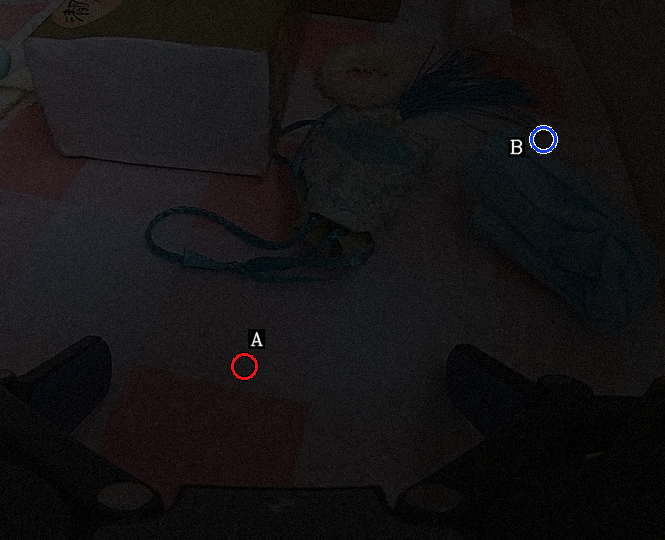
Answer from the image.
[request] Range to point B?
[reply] 9.3in
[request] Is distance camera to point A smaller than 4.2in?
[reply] No
